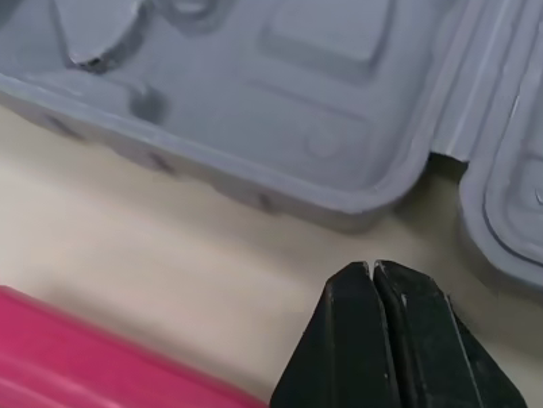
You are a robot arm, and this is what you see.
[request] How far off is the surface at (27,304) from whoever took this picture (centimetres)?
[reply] Somewhere near 11.4 centimetres.
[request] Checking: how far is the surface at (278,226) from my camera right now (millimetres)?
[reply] Maybe 126 millimetres.
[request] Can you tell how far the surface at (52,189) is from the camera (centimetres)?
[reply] About 14.0 centimetres from the camera.
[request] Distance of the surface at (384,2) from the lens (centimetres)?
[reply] Roughly 14.3 centimetres from the viewpoint.
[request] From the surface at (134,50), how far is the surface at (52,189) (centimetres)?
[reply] roughly 4.3 centimetres
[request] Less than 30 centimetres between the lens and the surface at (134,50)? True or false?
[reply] True
